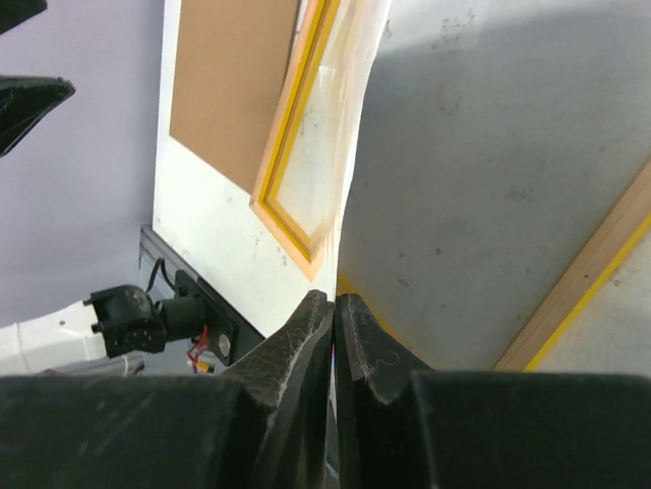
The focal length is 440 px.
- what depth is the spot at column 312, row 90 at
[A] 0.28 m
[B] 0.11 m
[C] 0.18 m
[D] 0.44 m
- [D] 0.44 m
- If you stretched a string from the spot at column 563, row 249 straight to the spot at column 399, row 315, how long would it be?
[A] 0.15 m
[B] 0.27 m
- [A] 0.15 m
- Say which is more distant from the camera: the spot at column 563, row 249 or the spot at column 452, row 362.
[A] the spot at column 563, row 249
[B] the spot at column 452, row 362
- [B] the spot at column 452, row 362
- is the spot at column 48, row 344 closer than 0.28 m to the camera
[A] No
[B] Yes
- [A] No
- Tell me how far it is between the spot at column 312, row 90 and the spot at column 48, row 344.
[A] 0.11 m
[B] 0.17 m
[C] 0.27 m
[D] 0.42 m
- [D] 0.42 m
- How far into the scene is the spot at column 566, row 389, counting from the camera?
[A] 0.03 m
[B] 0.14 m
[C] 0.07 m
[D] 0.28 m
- [A] 0.03 m
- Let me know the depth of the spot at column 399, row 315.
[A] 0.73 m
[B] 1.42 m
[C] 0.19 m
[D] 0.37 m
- [D] 0.37 m
